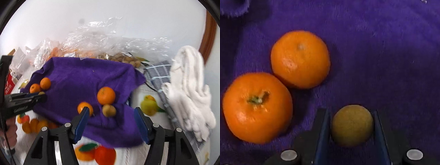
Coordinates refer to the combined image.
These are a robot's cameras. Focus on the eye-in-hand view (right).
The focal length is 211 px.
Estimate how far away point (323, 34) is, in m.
0.174
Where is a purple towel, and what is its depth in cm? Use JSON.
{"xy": [388, 29], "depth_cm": 19.3}
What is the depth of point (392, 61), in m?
0.174
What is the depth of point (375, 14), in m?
0.201
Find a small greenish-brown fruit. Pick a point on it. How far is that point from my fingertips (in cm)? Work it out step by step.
Where the fingertips would meet: at (350, 116), depth: about 13.1 cm
Small greenish-brown fruit: at (352, 126), depth: about 10.5 cm
Forward = object depth - fingertip depth = 10.5 - 13.1 = -2.6 cm
Right of the fingertips: about 0.1 cm
Down from the fingertips: about -0.2 cm
Total distance = sqrt(forward^2 + right^2 + down^2) = sqrt((-2.6)^2 + 0.1^2 + (-0.2)^2) = 2.6 cm
